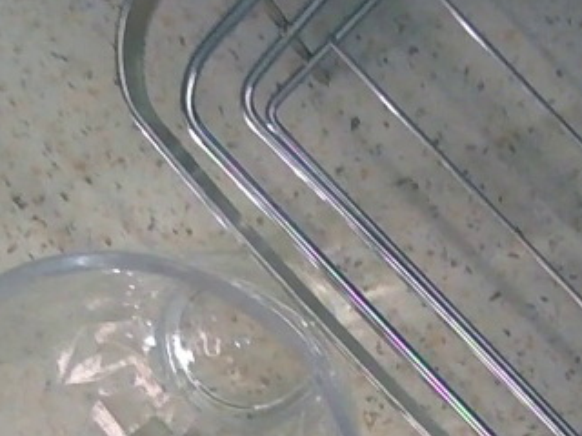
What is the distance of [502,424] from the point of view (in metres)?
0.24

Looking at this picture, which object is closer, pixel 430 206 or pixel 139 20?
pixel 139 20

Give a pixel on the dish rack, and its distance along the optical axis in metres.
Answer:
(128, 37), 0.136 metres

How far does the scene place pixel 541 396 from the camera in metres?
0.24

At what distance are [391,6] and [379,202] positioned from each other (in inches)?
2.46

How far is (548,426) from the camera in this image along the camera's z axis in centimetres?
23.8

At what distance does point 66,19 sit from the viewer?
0.25 meters

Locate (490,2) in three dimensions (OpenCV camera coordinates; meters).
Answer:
(0.062, -0.067, 0.236)

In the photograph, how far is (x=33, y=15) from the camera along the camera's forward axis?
0.25 meters

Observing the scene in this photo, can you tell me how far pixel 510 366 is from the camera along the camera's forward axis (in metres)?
0.24

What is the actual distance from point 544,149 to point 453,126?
2.9cm

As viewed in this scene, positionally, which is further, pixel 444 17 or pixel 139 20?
pixel 444 17

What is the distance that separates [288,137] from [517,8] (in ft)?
0.27

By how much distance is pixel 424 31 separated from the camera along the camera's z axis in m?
0.24

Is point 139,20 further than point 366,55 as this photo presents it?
No

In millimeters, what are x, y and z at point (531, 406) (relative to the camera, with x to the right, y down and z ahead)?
(80, 63, 237)

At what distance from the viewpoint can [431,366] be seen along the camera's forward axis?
0.24 metres

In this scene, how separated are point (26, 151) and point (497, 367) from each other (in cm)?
18.0
